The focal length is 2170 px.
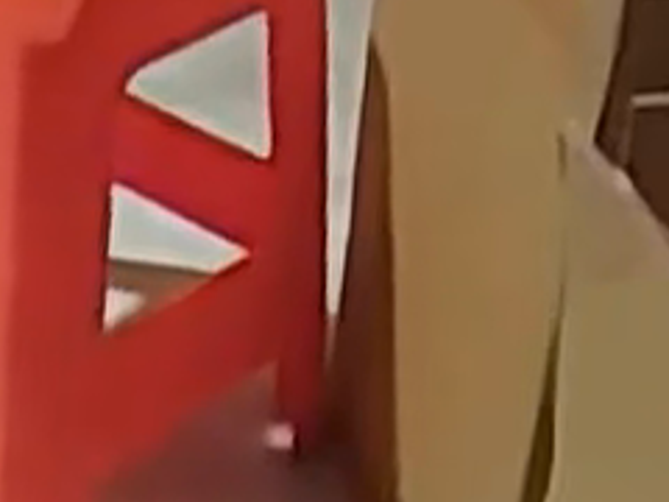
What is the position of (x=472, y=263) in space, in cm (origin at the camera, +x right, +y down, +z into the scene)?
(9.8, 0.9, 153.2)

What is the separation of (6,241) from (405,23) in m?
0.344

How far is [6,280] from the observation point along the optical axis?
143.6cm

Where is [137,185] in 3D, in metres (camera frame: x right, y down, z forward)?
(-0.153, -0.051, 1.693)

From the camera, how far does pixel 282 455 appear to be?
1.615 m

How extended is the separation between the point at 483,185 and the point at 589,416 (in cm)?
46.0

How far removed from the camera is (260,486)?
63.56 inches

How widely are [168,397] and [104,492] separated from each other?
8.1cm

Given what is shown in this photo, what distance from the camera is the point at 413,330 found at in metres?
1.551

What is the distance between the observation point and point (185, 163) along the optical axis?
165.0 cm

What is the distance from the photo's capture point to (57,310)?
1.448 meters

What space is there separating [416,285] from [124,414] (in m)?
0.226

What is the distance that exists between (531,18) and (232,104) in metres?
0.834

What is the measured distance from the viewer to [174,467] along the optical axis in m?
1.580

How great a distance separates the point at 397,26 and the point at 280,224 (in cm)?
16.7

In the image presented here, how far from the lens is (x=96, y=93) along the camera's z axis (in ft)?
4.701

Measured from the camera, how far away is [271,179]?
1.566 m

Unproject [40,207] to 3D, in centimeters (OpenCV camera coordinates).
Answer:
(-18.7, -2.8, 138.1)
